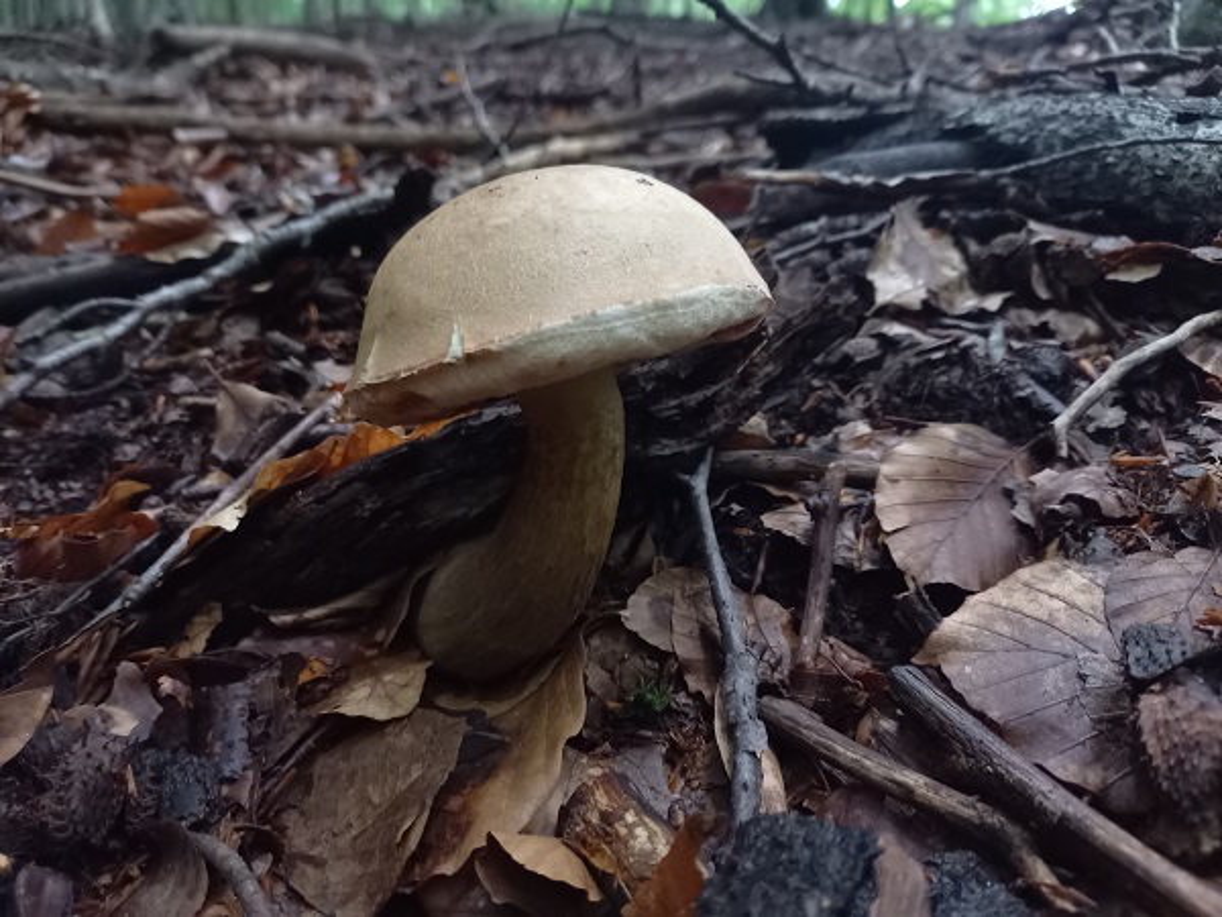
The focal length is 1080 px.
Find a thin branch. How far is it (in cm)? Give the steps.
Position in the image: (736, 661)
Opposite edges: (707, 453), (752, 816)
Apparent span = sqrt((752 - 707)^2 + (816 - 453)^2) = 366 px
Actual span ≈ 9.1 cm
Distance = focal length * actual span / apparent span = 1080 * 9.1 / 366 = 26.9 cm
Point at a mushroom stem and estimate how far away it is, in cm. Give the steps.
Position in the image: (532, 536)
Opposite edges: (463, 675), (614, 373)
Apparent span = sqrt((614 - 463)^2 + (675 - 373)^2) = 338 px
Actual span ≈ 9.6 cm
Distance = focal length * actual span / apparent span = 1080 * 9.6 / 338 = 30.7 cm
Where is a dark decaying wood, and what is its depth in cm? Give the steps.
Position in the image: (471, 479)
Opposite edges: (141, 608), (844, 327)
Apparent span = sqrt((844 - 141)^2 + (608 - 327)^2) = 757 px
Actual span ≈ 23.0 cm
Distance = focal length * actual span / apparent span = 1080 * 23.0 / 757 = 32.8 cm
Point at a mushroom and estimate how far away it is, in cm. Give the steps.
Position in the image: (559, 361)
Opposite edges: (457, 671), (595, 166)
Apparent span = sqrt((595 - 457)^2 + (671 - 166)^2) = 524 px
Actual span ≈ 12.4 cm
Distance = focal length * actual span / apparent span = 1080 * 12.4 / 524 = 25.6 cm
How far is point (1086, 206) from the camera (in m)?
0.430
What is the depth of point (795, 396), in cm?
39.5
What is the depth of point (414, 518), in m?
0.327
